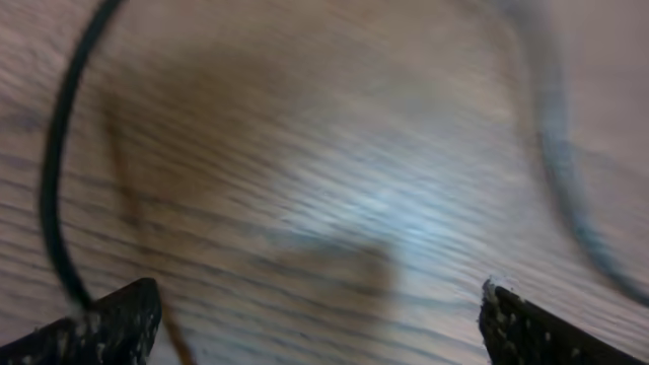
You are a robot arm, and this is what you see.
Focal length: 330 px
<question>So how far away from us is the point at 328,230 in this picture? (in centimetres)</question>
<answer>About 13.4 centimetres.</answer>
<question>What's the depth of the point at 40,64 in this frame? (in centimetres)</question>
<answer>About 12.0 centimetres.</answer>
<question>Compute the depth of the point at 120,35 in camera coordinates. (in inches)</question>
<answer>About 4.9 inches.</answer>
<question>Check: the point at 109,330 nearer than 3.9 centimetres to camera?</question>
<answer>No.</answer>
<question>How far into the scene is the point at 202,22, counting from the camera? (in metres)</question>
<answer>About 0.130 metres.</answer>
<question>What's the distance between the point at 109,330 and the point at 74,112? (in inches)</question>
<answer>About 3.5 inches.</answer>
